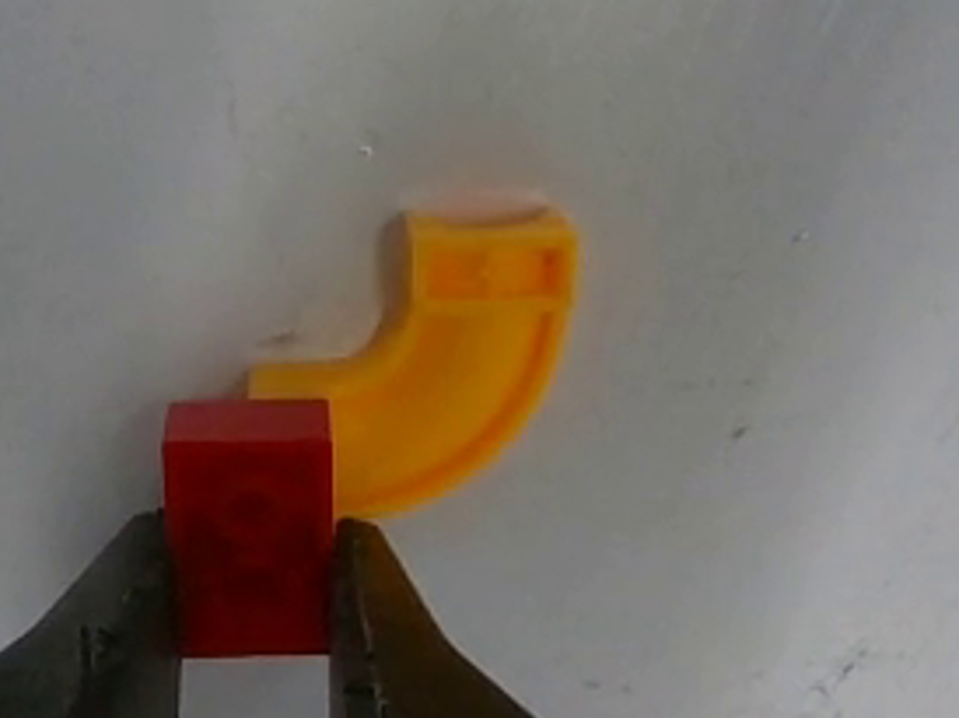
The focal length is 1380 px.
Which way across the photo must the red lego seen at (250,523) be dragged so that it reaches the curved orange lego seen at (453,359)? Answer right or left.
Right.
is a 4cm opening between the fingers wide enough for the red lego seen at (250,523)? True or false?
True.
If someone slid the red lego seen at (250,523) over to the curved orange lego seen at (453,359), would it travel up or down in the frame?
Up.
